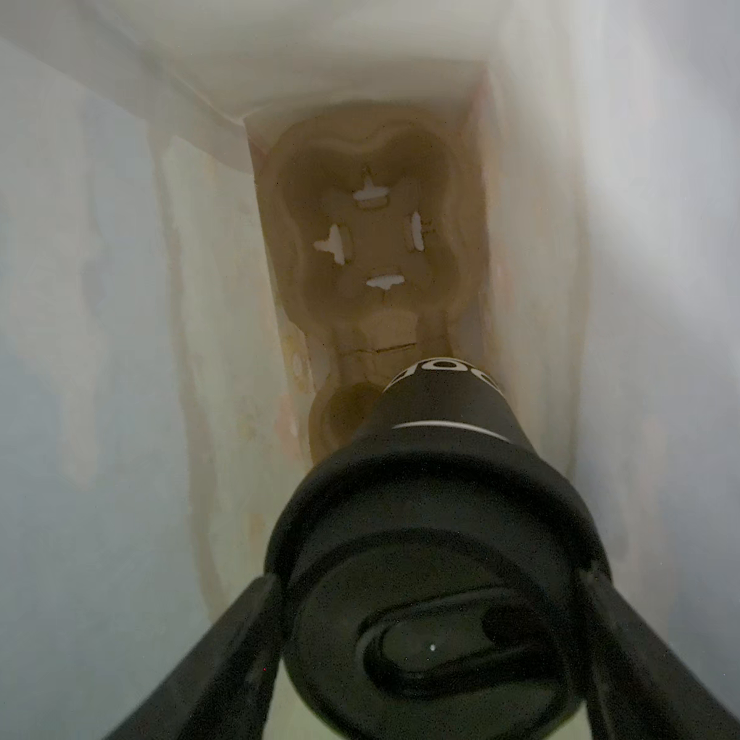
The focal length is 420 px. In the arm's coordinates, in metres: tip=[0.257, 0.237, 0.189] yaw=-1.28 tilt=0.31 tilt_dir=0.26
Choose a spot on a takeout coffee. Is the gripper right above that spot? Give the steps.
Takeout coffee: pixel (435, 506)
Where the gripper would land: (419, 595)
Error right in the picture ≈ 0.003 m
Error up in the picture ≈ 0.026 m
Picture right, in the arm's axes = (cos(yaw), sin(yaw)) = (cos(-1.28), sin(-1.28)) = (0.287, -0.958)
Picture up, in the arm's axes = (-sin(yaw), cos(yaw)) = (0.958, 0.287)
Move = error right * picture right + error up * picture up = 0.003 * (0.287, -0.958) + 0.026 * (0.958, 0.287) = (0.026, 0.005) m
Target = tip + move = (0.257, 0.237) + (0.026, 0.005) = (0.283, 0.242) m
Length of the move = sqrt(0.026^2 + 0.005^2) = 0.026 m
Lined up (within 0.02 m)? 0.026 >= 0.02, so no
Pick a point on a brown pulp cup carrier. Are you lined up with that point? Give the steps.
Brown pulp cup carrier: pixel (371, 236)
Where the gripper would land: (419, 595)
Error right in the picture ≈ -0.027 m
Error up in the picture ≈ 0.093 m
Picture right, in the arm's axes = (cos(yaw), sin(yaw)) = (cos(-1.28), sin(-1.28)) = (0.287, -0.958)
Picture up, in the arm's axes = (-sin(yaw), cos(yaw)) = (0.958, 0.287)
Move = error right * picture right + error up * picture up = -0.027 * (0.287, -0.958) + 0.093 * (0.958, 0.287) = (0.081, 0.053) m
Target = tip + move = (0.257, 0.237) + (0.081, 0.053) = (0.338, 0.290) m
Length of the move = sqrt(0.081^2 + 0.053^2) = 0.097 m
Lined up (within 0.02 m)? 0.097 >= 0.02, so no
